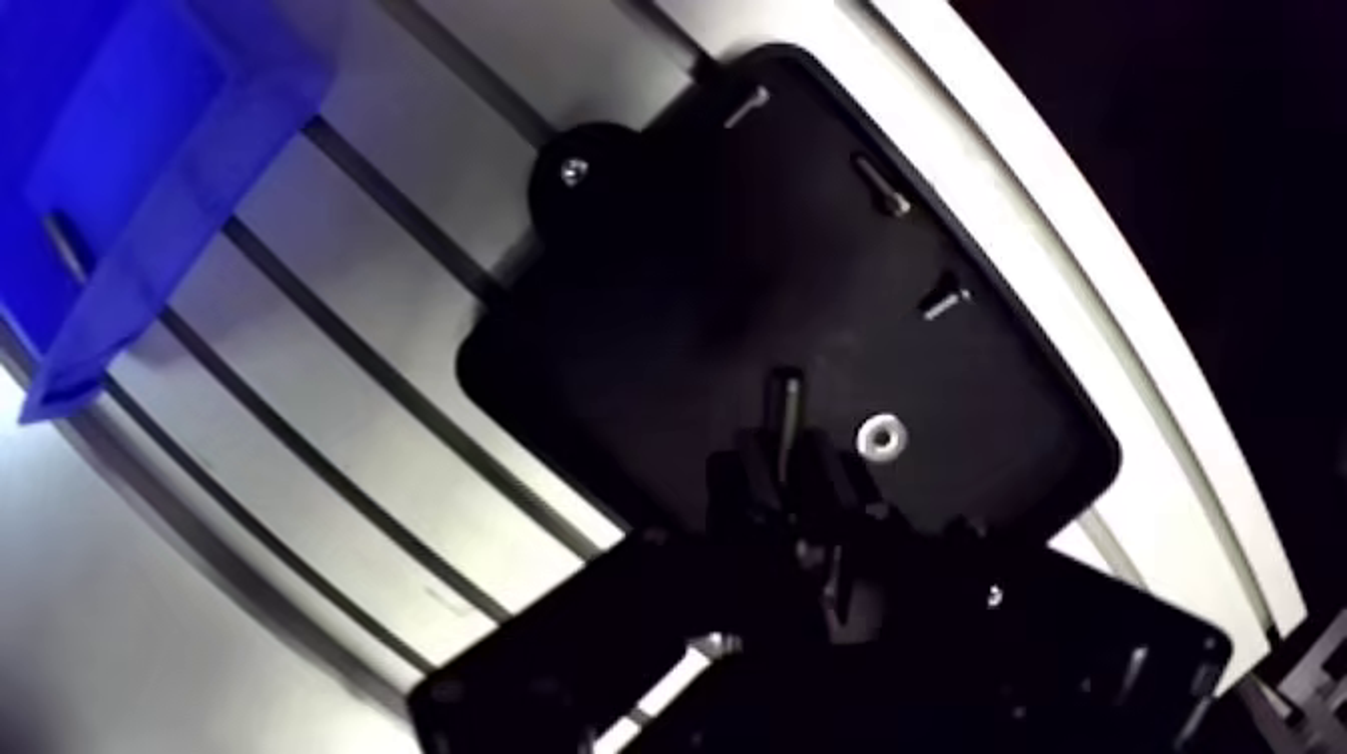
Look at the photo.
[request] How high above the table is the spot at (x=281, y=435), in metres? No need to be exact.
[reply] 0.00 metres.
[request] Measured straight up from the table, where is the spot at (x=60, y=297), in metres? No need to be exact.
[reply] 0.02 metres.
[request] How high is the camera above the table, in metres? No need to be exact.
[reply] 0.24 metres.
